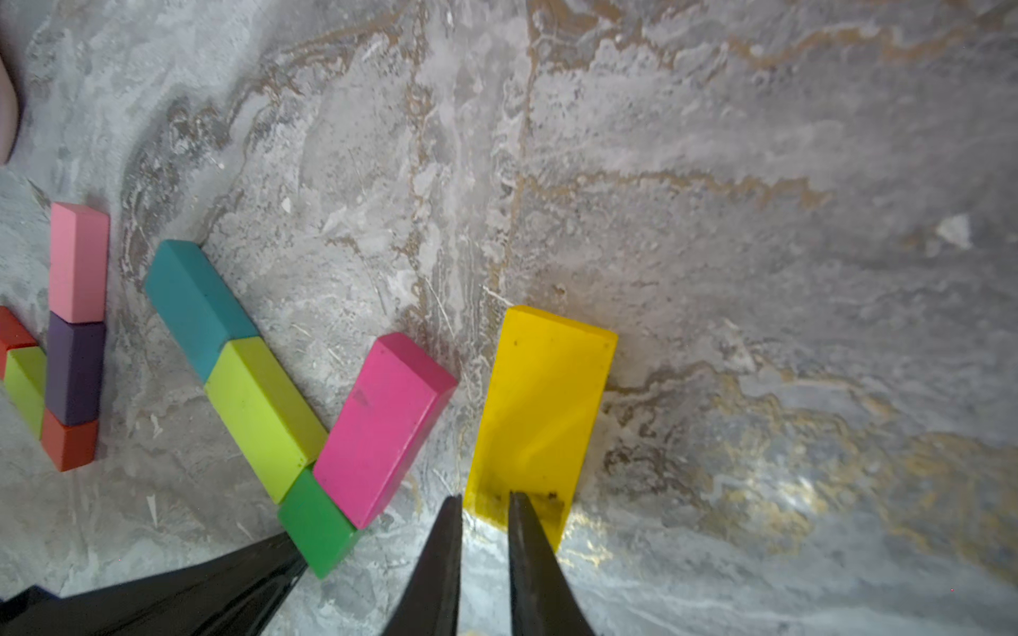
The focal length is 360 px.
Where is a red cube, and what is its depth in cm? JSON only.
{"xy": [70, 443], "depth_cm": 22.2}
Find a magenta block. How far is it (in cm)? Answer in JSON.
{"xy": [383, 430], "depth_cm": 12.0}
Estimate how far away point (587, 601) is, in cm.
6.3
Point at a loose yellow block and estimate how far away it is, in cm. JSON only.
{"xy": [542, 407], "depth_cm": 9.8}
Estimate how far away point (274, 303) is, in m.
0.158
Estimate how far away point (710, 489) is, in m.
0.097
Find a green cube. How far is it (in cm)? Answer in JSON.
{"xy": [317, 523], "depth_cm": 13.5}
